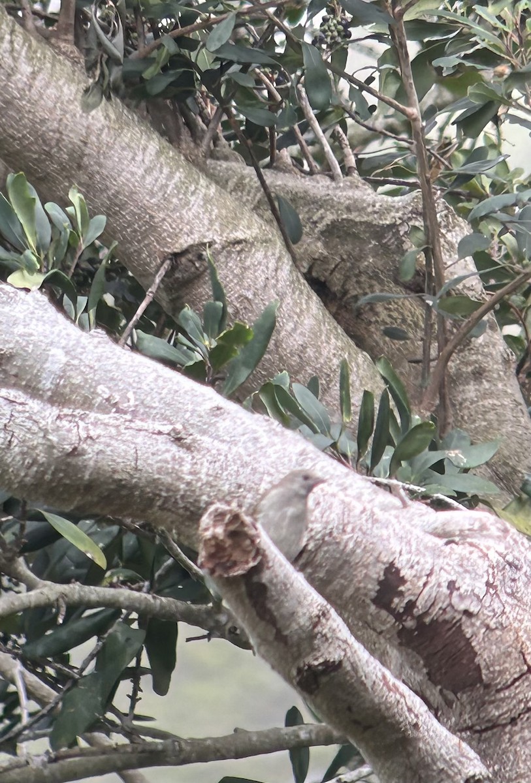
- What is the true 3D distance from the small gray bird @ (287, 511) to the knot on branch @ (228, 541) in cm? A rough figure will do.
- 20 cm
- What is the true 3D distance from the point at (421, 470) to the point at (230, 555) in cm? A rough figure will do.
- 74 cm
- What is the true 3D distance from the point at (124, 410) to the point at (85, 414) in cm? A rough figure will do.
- 5 cm
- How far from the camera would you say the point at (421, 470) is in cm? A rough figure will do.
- 174 cm
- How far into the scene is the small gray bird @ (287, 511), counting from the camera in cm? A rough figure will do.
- 124 cm
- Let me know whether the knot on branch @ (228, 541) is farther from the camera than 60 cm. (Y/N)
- Y
